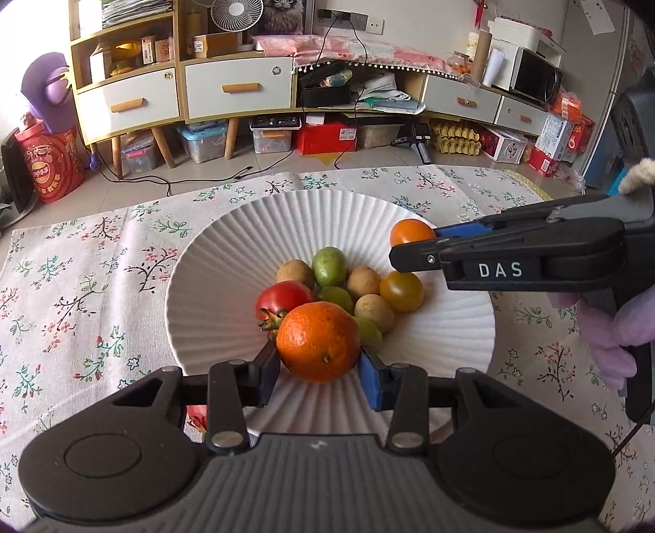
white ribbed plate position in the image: (213, 254)
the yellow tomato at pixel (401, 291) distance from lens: 0.194 m
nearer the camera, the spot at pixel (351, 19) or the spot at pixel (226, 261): the spot at pixel (226, 261)
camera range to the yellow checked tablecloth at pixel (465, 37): no yellow checked tablecloth visible
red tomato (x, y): (283, 296)
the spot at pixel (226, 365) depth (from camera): 0.102 m
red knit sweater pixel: not in this picture
